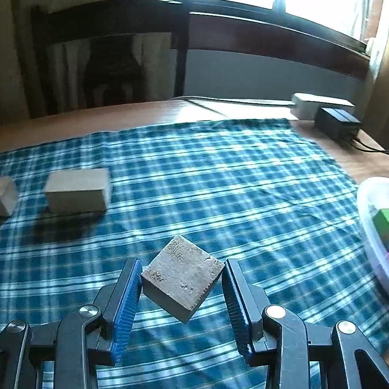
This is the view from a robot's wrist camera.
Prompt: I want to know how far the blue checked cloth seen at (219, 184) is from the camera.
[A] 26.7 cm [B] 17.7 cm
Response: A

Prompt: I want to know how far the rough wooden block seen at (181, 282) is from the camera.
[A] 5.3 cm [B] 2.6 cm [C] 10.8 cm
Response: C

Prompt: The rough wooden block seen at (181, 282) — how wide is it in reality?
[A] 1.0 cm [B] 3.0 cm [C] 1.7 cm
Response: B

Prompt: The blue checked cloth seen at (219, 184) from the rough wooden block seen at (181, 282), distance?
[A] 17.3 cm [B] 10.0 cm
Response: A

